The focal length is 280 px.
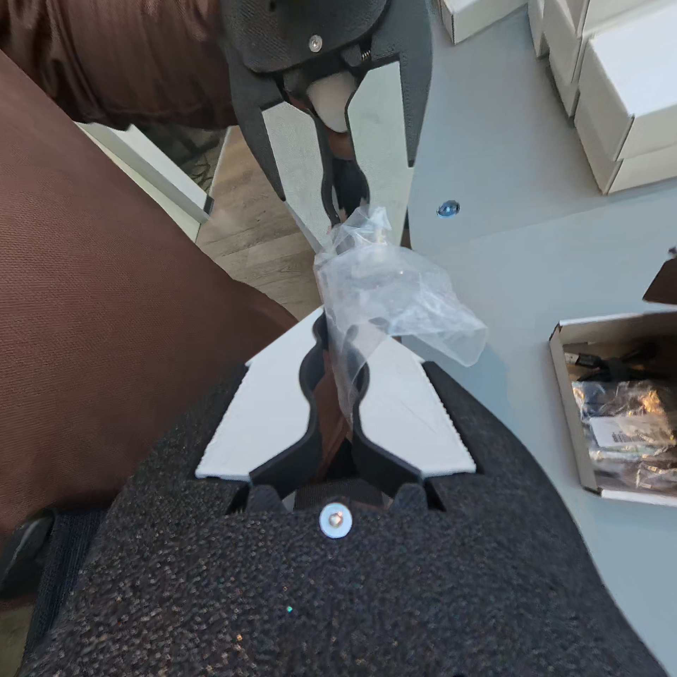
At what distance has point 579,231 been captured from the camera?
354mm

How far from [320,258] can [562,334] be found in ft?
0.949

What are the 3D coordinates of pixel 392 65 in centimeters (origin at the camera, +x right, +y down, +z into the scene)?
(2.3, -11.7, 12.2)

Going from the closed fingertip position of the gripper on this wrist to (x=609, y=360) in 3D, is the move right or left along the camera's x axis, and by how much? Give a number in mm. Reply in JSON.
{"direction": "right", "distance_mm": 266}

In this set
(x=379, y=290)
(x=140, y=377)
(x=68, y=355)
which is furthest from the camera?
(x=140, y=377)

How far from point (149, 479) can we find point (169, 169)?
2.607 meters

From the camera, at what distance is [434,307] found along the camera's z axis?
0.306 feet

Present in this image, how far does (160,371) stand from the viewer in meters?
0.187

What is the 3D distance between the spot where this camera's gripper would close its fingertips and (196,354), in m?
0.122

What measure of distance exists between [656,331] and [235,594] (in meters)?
0.398

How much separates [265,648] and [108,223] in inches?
9.20

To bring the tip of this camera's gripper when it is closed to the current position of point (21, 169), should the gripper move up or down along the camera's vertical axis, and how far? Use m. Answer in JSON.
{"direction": "up", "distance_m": 0.079}

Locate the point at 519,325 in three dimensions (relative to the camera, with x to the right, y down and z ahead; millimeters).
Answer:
(220, -16, 345)

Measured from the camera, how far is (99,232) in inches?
7.01

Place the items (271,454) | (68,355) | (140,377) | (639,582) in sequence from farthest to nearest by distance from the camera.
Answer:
(639,582)
(140,377)
(68,355)
(271,454)

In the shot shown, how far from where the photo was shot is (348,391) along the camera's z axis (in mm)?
105

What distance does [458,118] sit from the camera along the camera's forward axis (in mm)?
521

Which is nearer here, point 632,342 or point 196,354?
point 196,354

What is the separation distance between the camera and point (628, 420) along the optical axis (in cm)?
25.4

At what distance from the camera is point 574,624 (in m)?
0.040

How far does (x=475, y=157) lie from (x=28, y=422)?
2.000ft

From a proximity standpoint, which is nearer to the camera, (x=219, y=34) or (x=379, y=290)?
(x=379, y=290)

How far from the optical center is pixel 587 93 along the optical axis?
0.355m

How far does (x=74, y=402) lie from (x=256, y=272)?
1.743m

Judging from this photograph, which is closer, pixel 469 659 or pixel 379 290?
pixel 469 659

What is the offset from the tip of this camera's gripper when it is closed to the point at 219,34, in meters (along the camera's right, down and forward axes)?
(-0.088, -0.210, 0.057)

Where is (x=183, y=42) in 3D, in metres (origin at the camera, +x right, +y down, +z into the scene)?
(-0.119, -0.227, 0.218)
